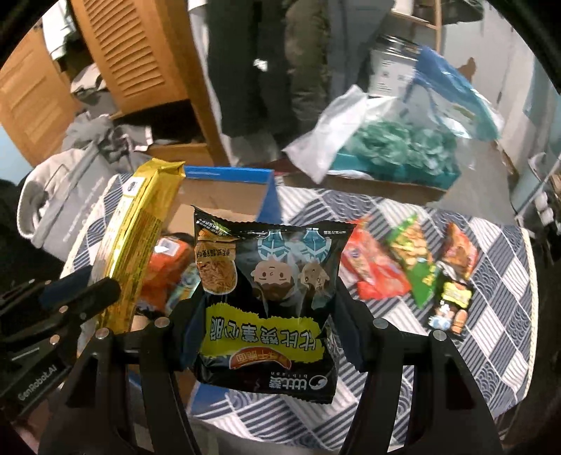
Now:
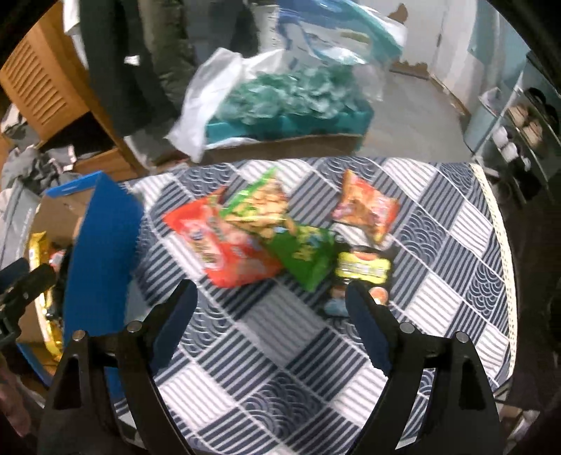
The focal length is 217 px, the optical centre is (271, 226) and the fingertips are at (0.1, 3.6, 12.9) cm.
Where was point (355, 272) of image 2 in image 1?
[453, 297]
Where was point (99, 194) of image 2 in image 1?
[270, 191]
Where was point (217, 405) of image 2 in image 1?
[339, 402]
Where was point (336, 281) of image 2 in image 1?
[438, 303]
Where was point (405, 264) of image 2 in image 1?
[475, 297]
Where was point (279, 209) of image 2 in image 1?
[425, 245]
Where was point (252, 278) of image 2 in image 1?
[394, 294]
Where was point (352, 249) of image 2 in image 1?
[453, 280]
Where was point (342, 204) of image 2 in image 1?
[452, 248]
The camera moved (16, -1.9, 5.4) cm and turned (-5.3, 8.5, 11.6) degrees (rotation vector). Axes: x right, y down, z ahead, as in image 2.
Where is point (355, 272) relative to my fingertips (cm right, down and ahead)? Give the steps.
Same point in image 1: (453, 297)
Lens distortion: too large to triangulate
Estimated depth ≈ 21.9 cm
Right of the camera ≈ 9.1 cm
Down from the camera ≈ 5.0 cm
From the fingertips = (right, down, depth) − fingertips = (9.1, 5.0, 21.9) − (0.1, 3.6, 12.9) = (9.0, 1.4, 9.0) cm
Between the fingers? no
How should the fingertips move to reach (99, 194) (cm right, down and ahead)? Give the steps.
Same point in image 1: (270, 191)
Lens distortion: too large to triangulate
Estimated depth ≈ 20.1 cm
Right of the camera ≈ -21.1 cm
Down from the camera ≈ -4.0 cm
From the fingertips = (right, down, depth) − fingertips = (-21.1, -4.0, 20.1) − (0.1, 3.6, 12.9) = (-21.2, -7.6, 7.2) cm
Between the fingers? no
